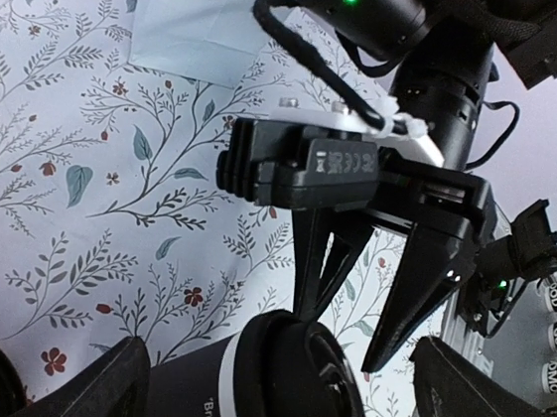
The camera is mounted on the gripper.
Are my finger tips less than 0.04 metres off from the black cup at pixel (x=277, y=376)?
yep
